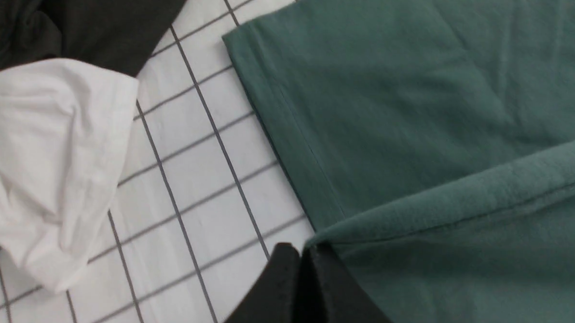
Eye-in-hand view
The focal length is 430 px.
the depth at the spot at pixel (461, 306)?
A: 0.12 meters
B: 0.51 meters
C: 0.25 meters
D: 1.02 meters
C: 0.25 meters
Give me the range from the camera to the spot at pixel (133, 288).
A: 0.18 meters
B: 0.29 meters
B: 0.29 meters
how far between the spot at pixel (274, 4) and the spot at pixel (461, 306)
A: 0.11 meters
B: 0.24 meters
B: 0.24 meters
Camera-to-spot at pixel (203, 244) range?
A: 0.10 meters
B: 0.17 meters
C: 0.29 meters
C: 0.29 meters
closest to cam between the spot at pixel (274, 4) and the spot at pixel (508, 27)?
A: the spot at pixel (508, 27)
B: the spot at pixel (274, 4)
A: the spot at pixel (508, 27)
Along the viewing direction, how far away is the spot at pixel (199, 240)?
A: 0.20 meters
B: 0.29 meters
B: 0.29 meters
